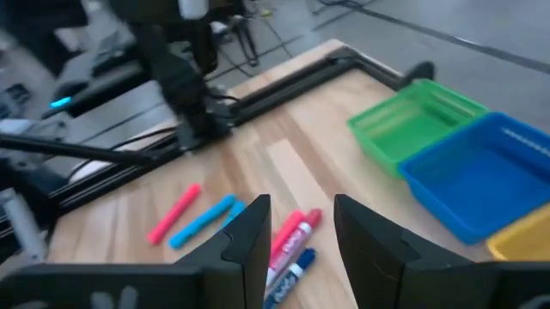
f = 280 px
To be in line with the pink marker @ [174, 213], the fingertips should slide 18 cm left.
Measured along the approach axis, the fingertips are short of the pink marker @ [174, 213] by 31 cm.
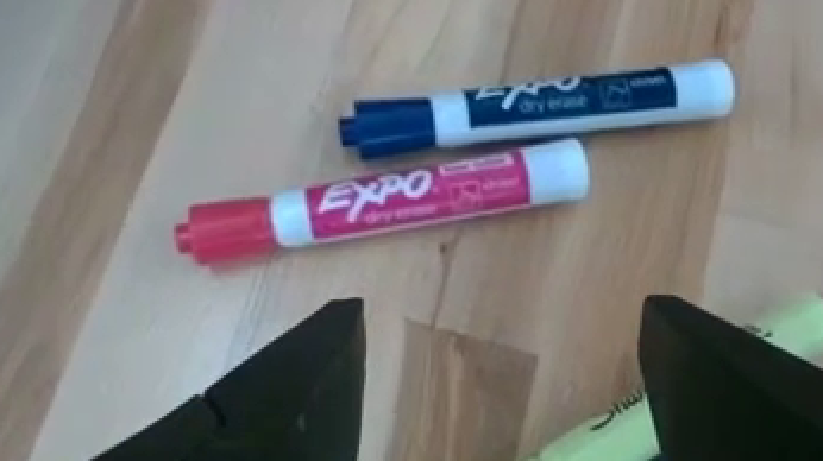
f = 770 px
To be in line with the red marker @ [384, 205], the fingertips should slide 3 cm left.
Measured along the approach axis, the fingertips are short of the blue marker @ [536, 105] by 13 cm.
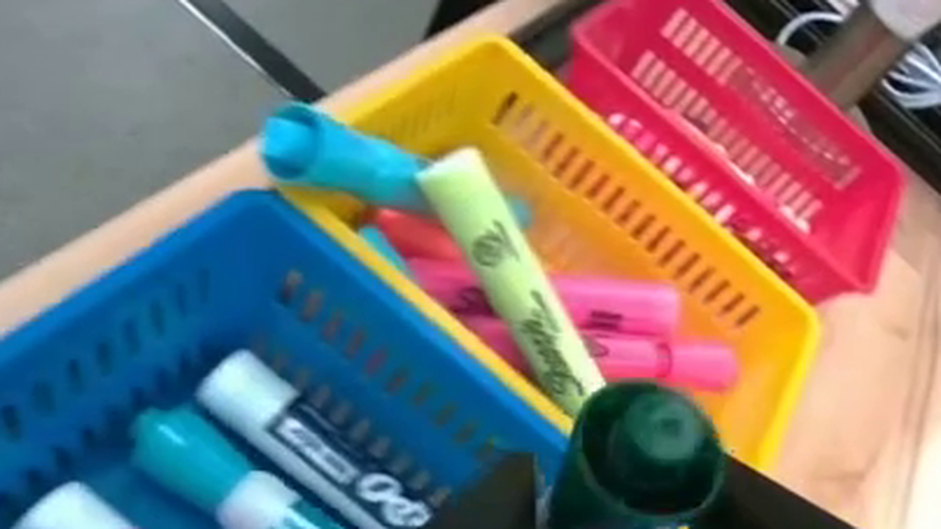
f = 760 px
To be in line with the blue bin @ [82, 434], the fingertips should slide 11 cm left.
Measured along the approach axis, the fingertips are short of the yellow bin @ [683, 234] by 16 cm.
